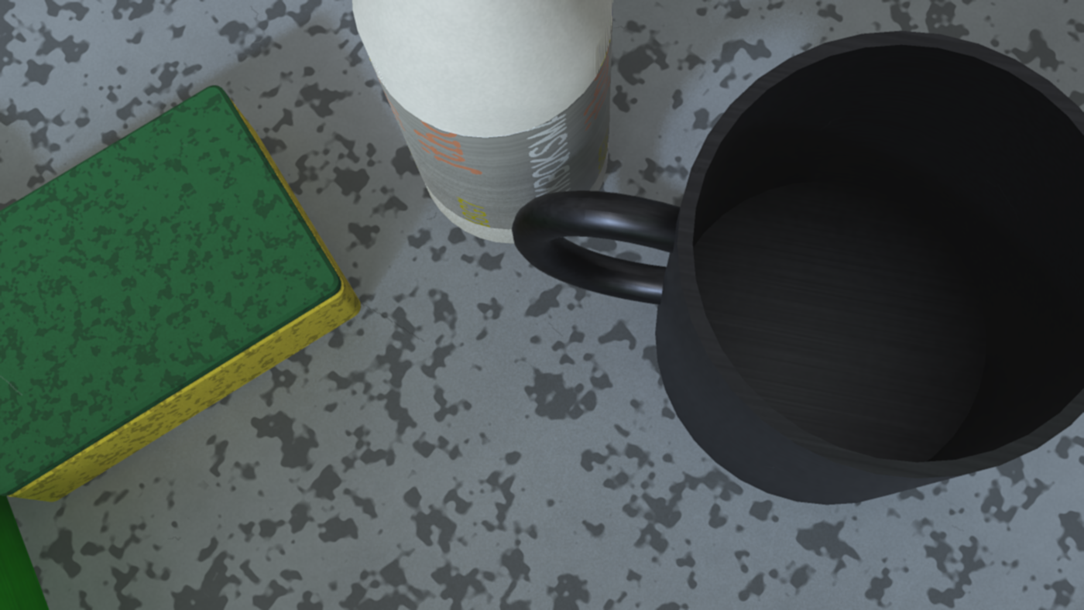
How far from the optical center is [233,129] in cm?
32.3

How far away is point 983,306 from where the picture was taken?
0.335m

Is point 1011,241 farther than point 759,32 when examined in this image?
No

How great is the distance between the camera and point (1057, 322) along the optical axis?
0.921 ft

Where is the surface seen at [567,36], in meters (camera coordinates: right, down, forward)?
(0.005, -0.051, 0.243)

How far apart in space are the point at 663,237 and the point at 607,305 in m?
0.082

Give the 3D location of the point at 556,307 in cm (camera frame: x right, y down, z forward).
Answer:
(0.4, 0.1, 34.5)

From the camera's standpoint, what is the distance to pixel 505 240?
0.346m

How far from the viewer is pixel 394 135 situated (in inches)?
14.04

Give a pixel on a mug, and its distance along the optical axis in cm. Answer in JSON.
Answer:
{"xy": [859, 269], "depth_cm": 33.9}

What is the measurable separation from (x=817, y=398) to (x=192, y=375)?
159 millimetres

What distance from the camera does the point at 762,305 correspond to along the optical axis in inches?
13.32

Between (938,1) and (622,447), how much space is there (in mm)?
154

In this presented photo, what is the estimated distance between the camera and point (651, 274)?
0.317 m

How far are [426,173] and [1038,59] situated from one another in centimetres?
17.5

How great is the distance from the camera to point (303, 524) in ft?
1.101

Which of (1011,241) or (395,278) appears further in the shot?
(395,278)

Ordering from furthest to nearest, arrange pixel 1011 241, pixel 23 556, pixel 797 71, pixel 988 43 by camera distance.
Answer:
pixel 988 43 > pixel 23 556 > pixel 1011 241 > pixel 797 71
